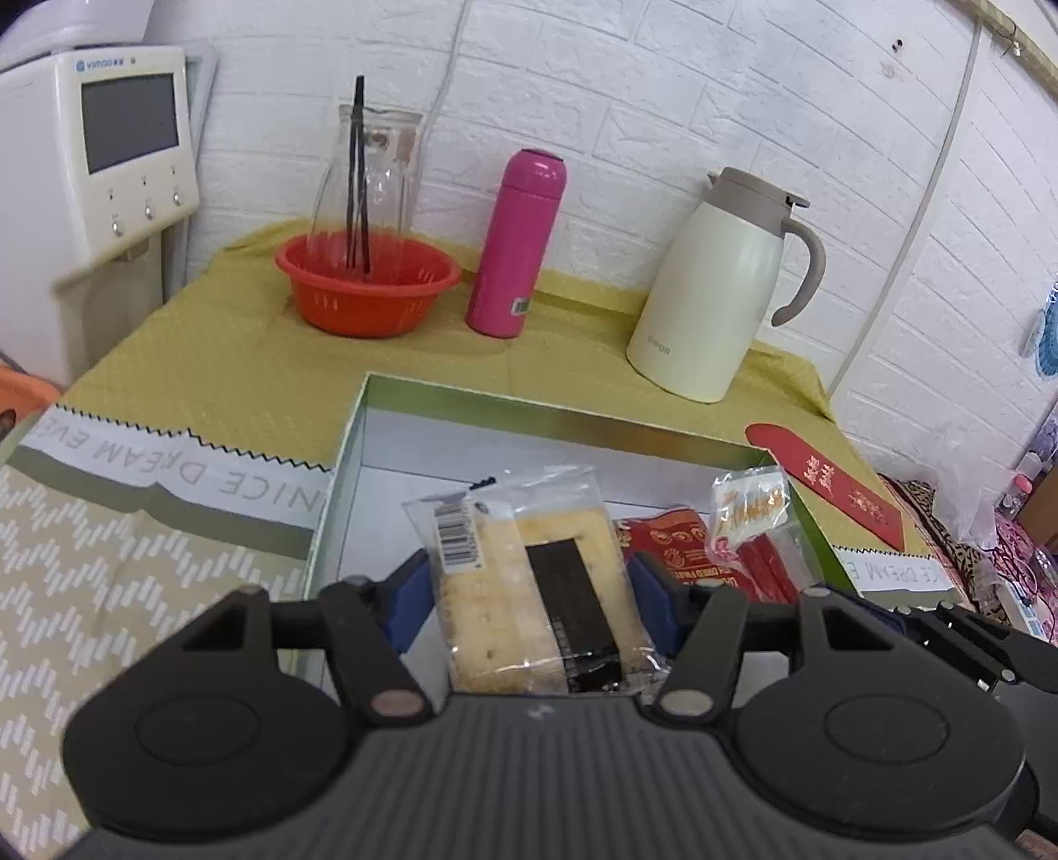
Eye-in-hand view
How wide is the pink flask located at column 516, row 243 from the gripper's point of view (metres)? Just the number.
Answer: 0.062
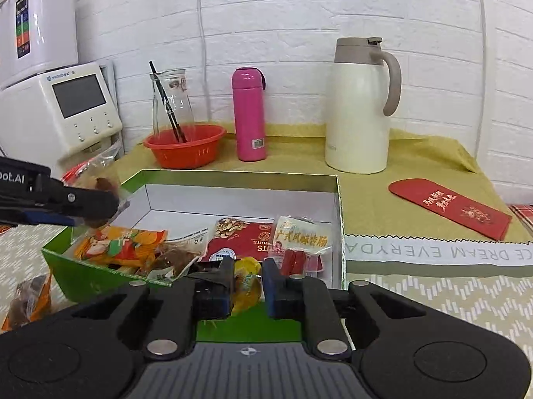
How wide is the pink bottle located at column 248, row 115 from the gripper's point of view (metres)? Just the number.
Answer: 0.064
